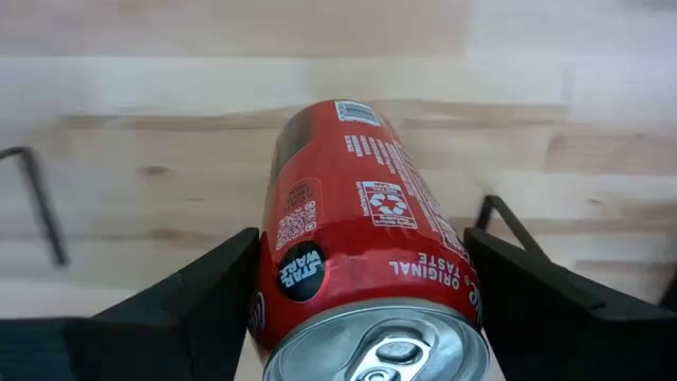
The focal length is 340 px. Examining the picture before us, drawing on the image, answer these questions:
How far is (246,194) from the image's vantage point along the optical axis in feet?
1.006

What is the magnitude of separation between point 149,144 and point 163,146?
12mm

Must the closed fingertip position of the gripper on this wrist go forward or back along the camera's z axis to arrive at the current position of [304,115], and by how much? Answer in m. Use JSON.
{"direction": "forward", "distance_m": 0.050}

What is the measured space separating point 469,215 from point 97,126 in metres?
0.328

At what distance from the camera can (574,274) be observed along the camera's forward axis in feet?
0.241

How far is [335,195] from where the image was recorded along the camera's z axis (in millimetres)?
100

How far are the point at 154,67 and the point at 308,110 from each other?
0.170 meters

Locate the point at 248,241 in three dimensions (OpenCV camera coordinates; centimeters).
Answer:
(-2.5, 1.5, 9.4)

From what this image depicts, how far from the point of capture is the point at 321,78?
26.0 cm

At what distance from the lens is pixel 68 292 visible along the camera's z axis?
1.218ft

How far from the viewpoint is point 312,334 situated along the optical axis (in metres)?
0.079

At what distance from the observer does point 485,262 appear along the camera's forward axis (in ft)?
0.298

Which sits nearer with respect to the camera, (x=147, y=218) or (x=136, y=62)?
(x=136, y=62)

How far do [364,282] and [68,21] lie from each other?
0.303 meters

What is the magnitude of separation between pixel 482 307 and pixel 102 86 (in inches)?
12.18

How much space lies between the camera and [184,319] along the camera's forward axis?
0.060 meters

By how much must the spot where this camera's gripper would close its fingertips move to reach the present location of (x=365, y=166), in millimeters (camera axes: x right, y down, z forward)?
(-2, -26, 3)

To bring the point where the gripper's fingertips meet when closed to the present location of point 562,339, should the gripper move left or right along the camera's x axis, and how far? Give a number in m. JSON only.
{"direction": "right", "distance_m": 0.032}

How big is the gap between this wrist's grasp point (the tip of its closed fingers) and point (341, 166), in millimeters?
28

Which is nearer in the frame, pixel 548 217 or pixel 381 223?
pixel 381 223

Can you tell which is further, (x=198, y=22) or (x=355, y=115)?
(x=198, y=22)

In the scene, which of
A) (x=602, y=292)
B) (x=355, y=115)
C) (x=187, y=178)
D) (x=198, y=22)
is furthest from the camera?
(x=187, y=178)

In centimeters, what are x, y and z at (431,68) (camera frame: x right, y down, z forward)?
(6.9, -8.9, 25.4)

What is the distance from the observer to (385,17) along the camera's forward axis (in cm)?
24.0

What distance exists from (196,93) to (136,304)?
240 millimetres

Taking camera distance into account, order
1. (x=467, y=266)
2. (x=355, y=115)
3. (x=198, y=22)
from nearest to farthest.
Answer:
(x=467, y=266), (x=355, y=115), (x=198, y=22)

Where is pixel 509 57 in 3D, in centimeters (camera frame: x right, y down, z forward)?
(12.4, -9.5, 24.8)
